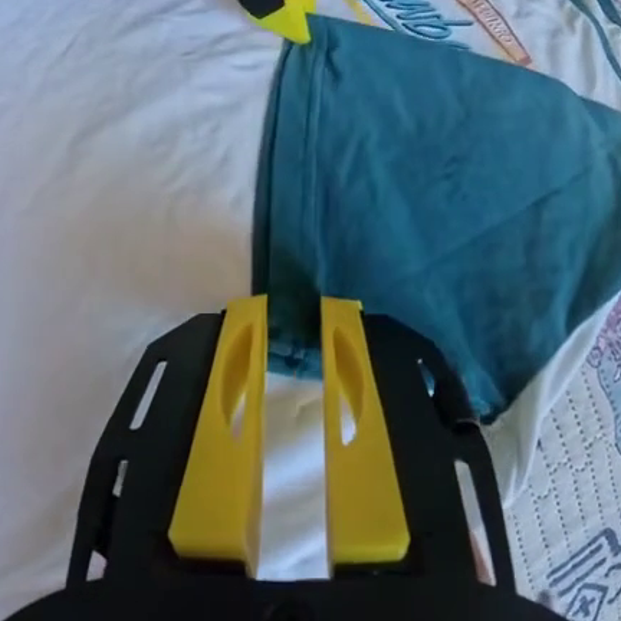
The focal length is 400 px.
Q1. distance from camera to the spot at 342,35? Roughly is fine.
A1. 174 mm.

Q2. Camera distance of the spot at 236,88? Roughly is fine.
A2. 161 mm.

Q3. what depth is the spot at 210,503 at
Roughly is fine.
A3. 63 mm.

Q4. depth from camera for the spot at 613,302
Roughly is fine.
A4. 167 mm.

